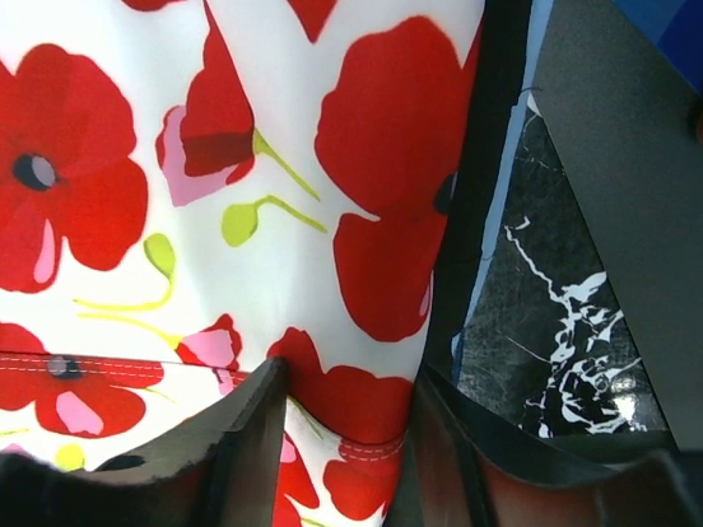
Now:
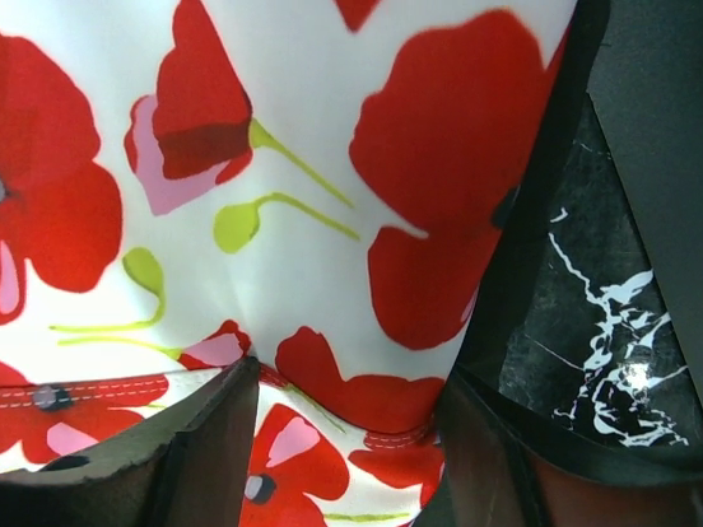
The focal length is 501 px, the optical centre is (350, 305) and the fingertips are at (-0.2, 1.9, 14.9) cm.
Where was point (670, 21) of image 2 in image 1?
[606, 59]
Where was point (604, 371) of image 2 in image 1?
[568, 363]
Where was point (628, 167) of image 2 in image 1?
[579, 181]
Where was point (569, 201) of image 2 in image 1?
[531, 211]
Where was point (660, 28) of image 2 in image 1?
[598, 65]
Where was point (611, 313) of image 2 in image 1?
[572, 310]
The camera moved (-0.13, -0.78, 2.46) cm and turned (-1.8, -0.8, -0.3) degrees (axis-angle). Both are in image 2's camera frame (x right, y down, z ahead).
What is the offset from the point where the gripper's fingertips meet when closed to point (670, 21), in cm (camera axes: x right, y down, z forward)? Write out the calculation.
Match in image 1: (606, 59)
Lens distortion: small
Without the rotation = (606, 59) rotated by (1.8, 0.8, 0.3) degrees = (620, 39)
Shift in x = 620 - 670 = -50 px
Pixels from centre = 620 - 350 = 270 px
Depth = (focal length * move right - pixels from centre * move ahead) / shift = (501 * (-0.13) - 270 * 2.46) / (-50) = (-65.13 - 664.2) / (-50) = -729.33 / (-50) = 14.6 cm
Right of the camera ~ 9.5 cm
Down from the camera ~ -8.4 cm
From the fingertips = (right, down, depth) - fingertips = (9.5, -8.4, 14.6) - (-0.2, 1.9, 14.9) = (9.7, -10.3, -0.3) cm
If I closed now, would that point be between the fingertips? no
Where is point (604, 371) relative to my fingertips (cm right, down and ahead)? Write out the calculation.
Match in image 1: (568, 363)
Lens distortion: small
Without the rotation = (568, 363) rotated by (1.8, 0.8, 0.3) degrees = (575, 349)
Shift in x = 575 - 604 = -29 px
Pixels from centre = 575 - 350 = 225 px
Depth = (focal length * move right - pixels from centre * move ahead) / shift = (501 * (-0.13) - 225 * 2.46) / (-29) = (-65.13 - 553.5) / (-29) = -618.63 / (-29) = 21.3 cm
Right of the camera = (x - centre x) * depth / focal length = (604 - 350) * 21.3 / 501 = 10.8 cm
Down from the camera = (y - centre y) * depth / focal length = (371 - 305) * 21.3 / 501 = 2.8 cm
From the fingertips = (right, down, depth) - fingertips = (10.8, 2.8, 21.3) - (-0.2, 1.9, 14.9) = (11.0, 0.9, 6.4) cm
If I closed now, would that point be between the fingertips? no
